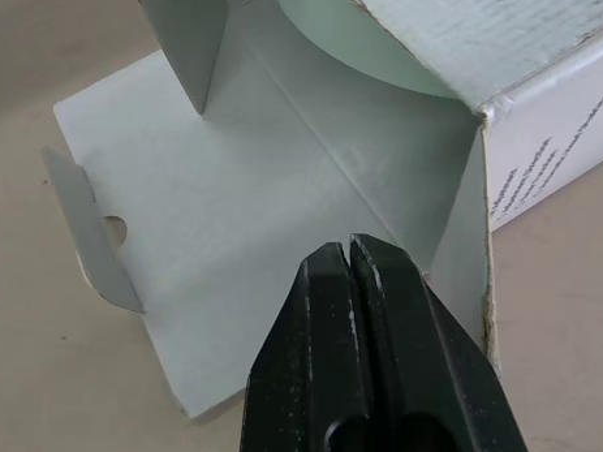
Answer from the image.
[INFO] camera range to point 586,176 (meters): 0.16
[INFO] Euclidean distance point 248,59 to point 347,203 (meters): 0.08
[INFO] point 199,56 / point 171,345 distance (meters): 0.11
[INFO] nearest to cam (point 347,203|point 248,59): point 347,203
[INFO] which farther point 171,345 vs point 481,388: point 171,345
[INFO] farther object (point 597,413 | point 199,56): point 199,56
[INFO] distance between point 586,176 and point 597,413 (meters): 0.07
